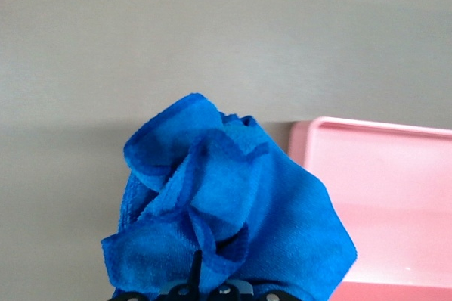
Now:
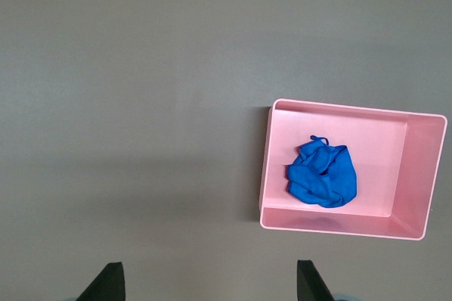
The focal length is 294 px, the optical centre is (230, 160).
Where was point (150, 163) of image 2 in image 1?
[96, 214]
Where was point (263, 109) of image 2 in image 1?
[284, 125]
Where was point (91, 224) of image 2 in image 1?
out of view
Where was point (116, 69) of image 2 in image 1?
[30, 56]
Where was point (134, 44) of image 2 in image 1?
[60, 13]
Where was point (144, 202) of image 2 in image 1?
[90, 273]
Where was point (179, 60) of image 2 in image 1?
[140, 41]
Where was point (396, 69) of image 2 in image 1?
out of view
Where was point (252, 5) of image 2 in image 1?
out of view
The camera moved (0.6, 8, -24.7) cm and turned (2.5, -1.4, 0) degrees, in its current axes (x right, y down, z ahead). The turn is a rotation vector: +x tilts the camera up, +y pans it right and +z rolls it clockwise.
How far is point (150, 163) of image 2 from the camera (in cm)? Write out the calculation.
Same point in image 1: (96, 214)
Lens distortion: small
Without the rotation = (96, 214) rotated by (-2.5, 1.4, 0) degrees = (103, 227)
Shift in y = 227 - 163 = 64 px
Pixels from centre = 227 - 160 = 67 px
Depth = (focal length * move down - pixels from centre * move ahead) / shift = (294 * 8 - 67 * (-24.7)) / 64 = (2352 - (-1654.9)) / 64 = 4006.9 / 64 = 62.6 cm
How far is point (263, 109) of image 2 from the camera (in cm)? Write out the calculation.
Same point in image 1: (284, 125)
Lens distortion: small
Without the rotation = (284, 125) rotated by (-2.5, 1.4, 0) degrees = (291, 138)
Shift in y = 138 - 109 = 29 px
Pixels from centre = 138 - 160 = -22 px
Depth = (focal length * move down - pixels from centre * move ahead) / shift = (294 * 8 - (-22) * (-24.7)) / 29 = (2352 - 543.4) / 29 = 1808.6 / 29 = 62.4 cm
